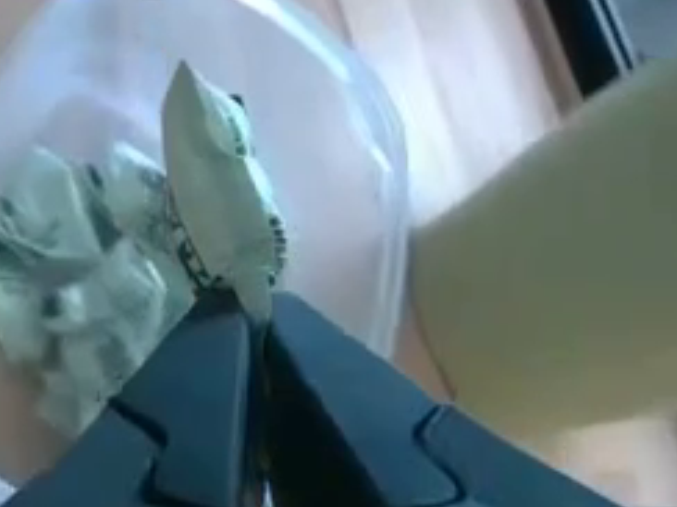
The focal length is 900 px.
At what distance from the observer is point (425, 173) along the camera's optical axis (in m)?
0.316

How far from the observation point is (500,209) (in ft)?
0.872

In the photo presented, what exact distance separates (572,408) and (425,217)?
77 mm

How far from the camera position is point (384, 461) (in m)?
0.070

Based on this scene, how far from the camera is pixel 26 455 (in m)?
0.184

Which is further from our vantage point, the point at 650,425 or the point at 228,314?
the point at 650,425

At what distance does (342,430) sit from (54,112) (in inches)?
6.83

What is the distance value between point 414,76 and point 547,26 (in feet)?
0.367

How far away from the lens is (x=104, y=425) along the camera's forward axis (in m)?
0.070

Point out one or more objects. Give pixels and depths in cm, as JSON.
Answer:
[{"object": "packet", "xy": [220, 187], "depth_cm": 11.0}]

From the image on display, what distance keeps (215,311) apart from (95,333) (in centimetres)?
9.5

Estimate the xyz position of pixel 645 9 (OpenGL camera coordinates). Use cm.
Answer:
(85.3, 69.6, -268.7)

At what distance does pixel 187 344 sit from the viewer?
8.8cm

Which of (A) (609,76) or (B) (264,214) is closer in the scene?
(B) (264,214)

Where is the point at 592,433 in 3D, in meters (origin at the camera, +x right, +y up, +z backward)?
(0.079, -0.057, -0.314)

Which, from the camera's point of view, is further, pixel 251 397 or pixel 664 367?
pixel 664 367

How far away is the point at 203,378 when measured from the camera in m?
0.081

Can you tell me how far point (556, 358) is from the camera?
253 millimetres
